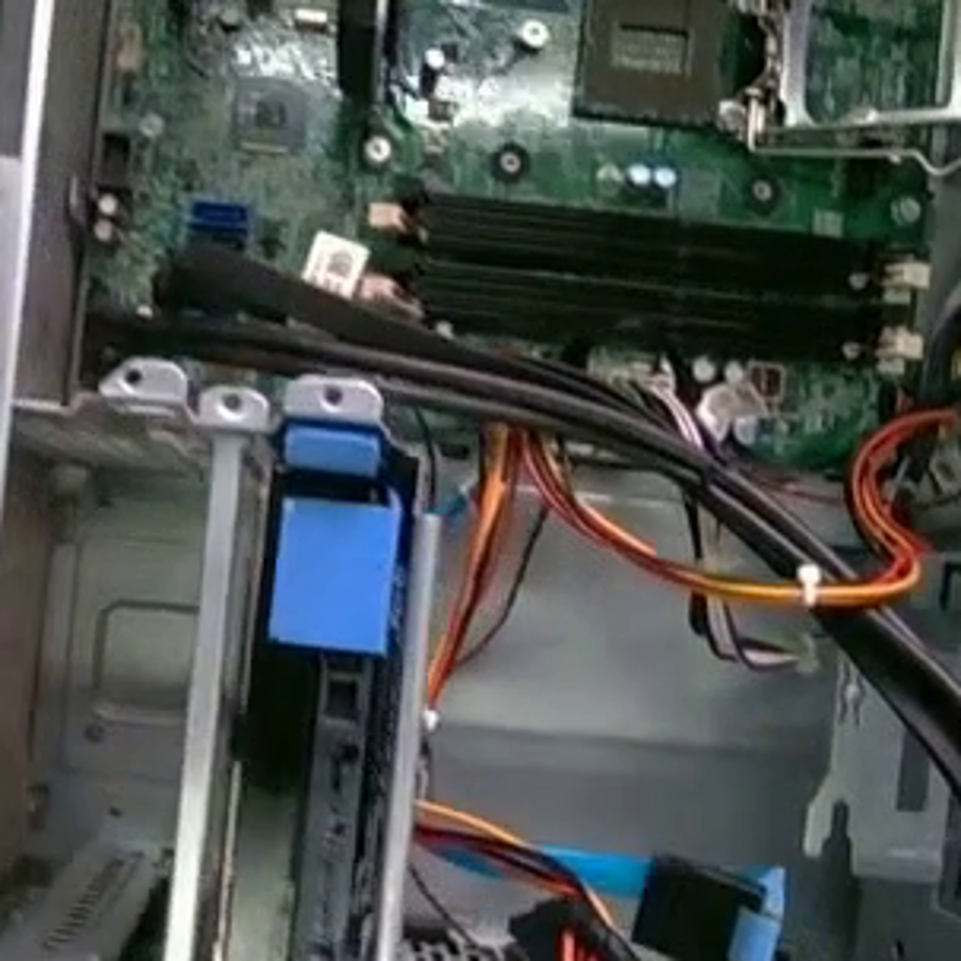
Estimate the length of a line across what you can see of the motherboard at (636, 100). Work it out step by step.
Physical span ≈ 23.8 cm
Edge pixels: (112, 33), (930, 138)
Span in pixels = sqrt((930 - 112)^2 + (138 - 33)^2) = 825 px
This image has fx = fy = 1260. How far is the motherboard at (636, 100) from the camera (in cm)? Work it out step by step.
Distance = focal length * physical span / span in pixels = 1260 * 23.8 / 825 = 36.3 cm
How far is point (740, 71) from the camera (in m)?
0.367
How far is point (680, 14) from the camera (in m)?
0.366
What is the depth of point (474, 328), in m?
0.363
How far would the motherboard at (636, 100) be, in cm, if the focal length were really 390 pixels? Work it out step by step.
Distance = focal length * physical span / span in pixels = 390 * 23.8 / 825 = 11.3 cm
